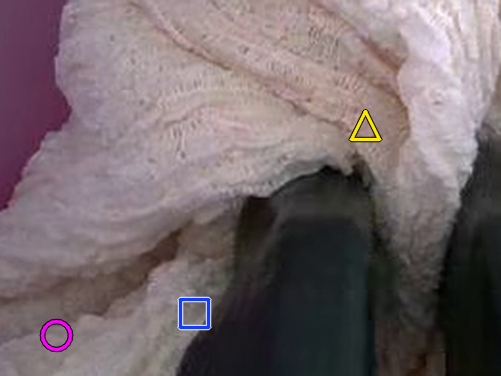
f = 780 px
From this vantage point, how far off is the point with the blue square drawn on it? 8.6 cm
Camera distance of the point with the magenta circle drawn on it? 9.4 cm
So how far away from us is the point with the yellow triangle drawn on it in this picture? 8.0 cm
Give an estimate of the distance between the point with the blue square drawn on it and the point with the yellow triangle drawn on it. 2.7 cm
